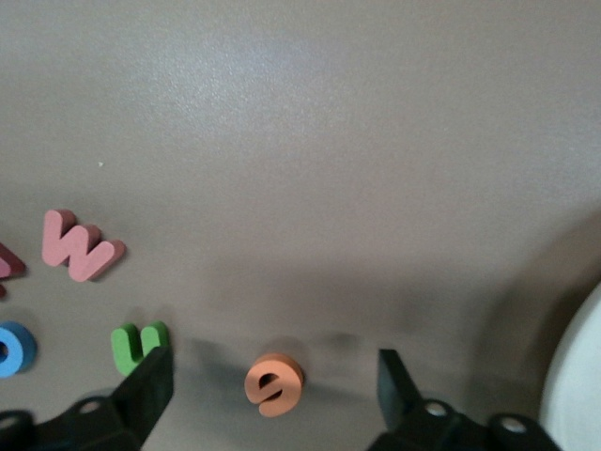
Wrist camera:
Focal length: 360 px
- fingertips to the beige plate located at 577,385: 4.7 inches.
